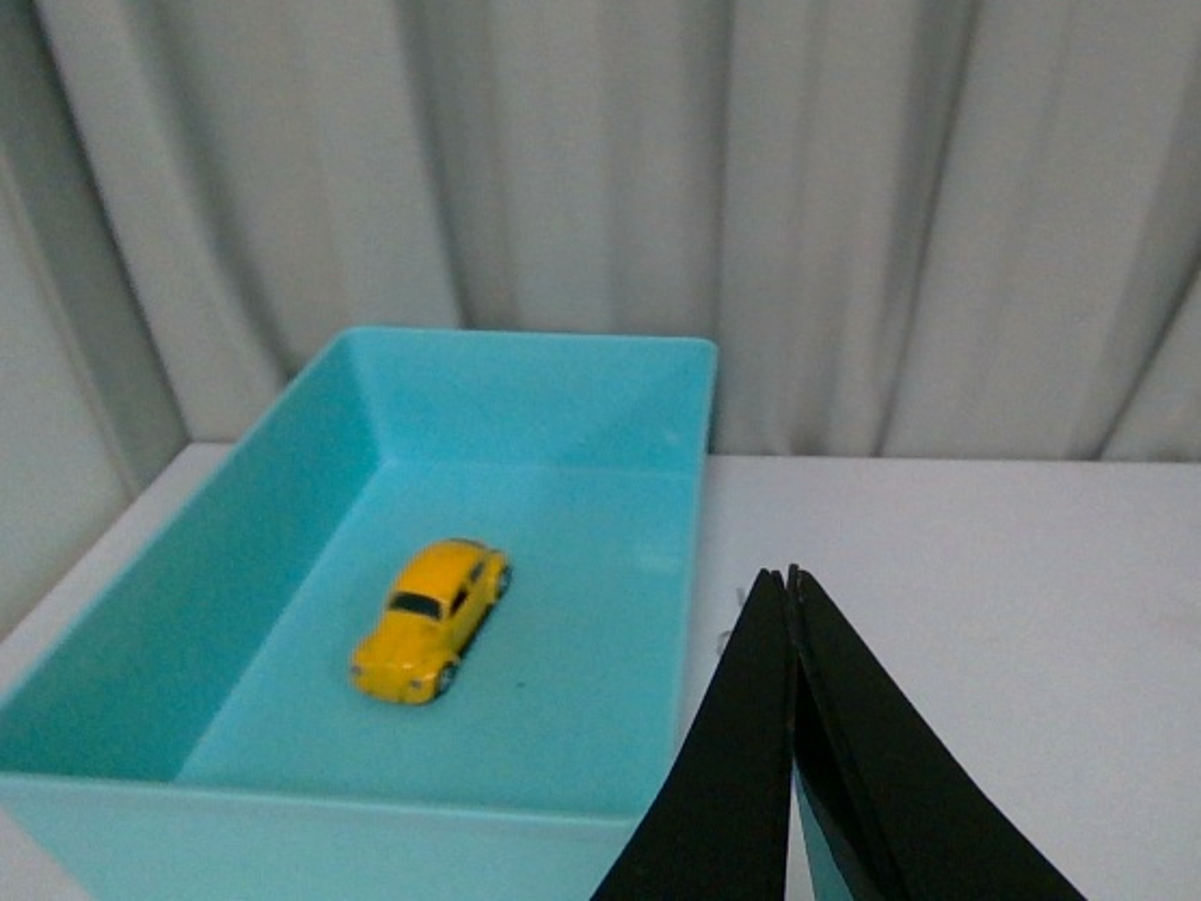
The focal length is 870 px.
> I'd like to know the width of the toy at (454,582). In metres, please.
About 0.047 metres.
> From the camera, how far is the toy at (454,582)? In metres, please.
About 0.444 metres.
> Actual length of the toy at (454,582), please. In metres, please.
It's about 0.090 metres long.
